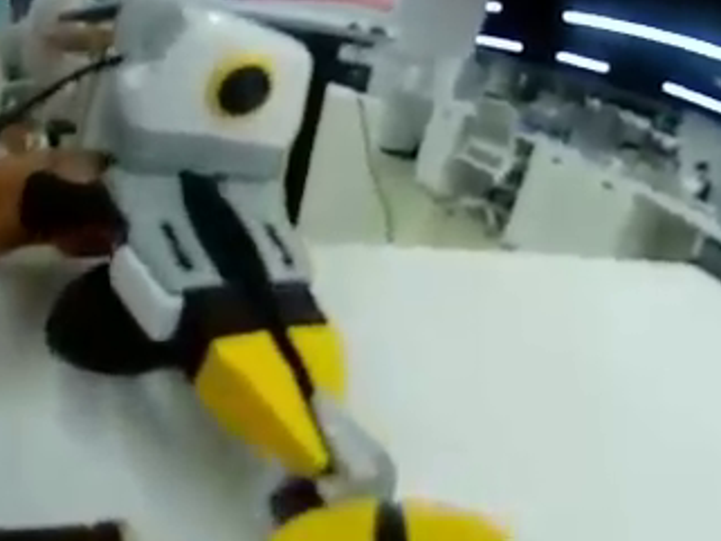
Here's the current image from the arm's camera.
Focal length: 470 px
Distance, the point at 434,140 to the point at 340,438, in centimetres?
366.7 centimetres.
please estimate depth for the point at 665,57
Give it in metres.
3.907 metres.
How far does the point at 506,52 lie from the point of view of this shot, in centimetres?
478.2 centimetres.
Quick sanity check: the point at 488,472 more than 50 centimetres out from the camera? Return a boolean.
False
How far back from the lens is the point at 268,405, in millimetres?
138 millimetres.
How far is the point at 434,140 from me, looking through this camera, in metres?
3.595 metres.
